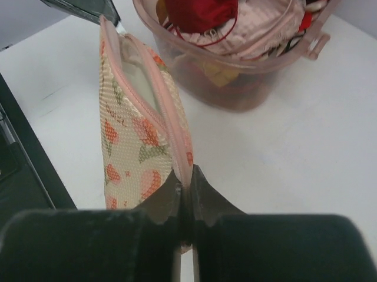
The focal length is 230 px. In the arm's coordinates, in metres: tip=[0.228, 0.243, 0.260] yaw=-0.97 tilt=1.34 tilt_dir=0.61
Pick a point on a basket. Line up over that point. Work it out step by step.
Basket: at (235, 86)
Where the gripper would land: (186, 170)
Offset right in the picture ≈ 0.075 m
Offset up in the picture ≈ 0.224 m
Picture right, in the arm's axes = (cos(yaw), sin(yaw)) = (cos(-0.97), sin(-0.97)) = (0.565, -0.825)
Picture up, in the arm's axes = (-sin(yaw), cos(yaw)) = (0.825, 0.565)
Move = offset right × picture right + offset up × picture up = 0.075 × (0.565, -0.825) + 0.224 × (0.825, 0.565) = (0.227, 0.065) m
New position = tip + move = (0.228, 0.243) + (0.227, 0.065) = (0.455, 0.308) m
Length of the move = √(0.227² + 0.065²) = 0.236 m
Lined up before moving (within 0.02 m)? 0.236 ≥ 0.02, so no
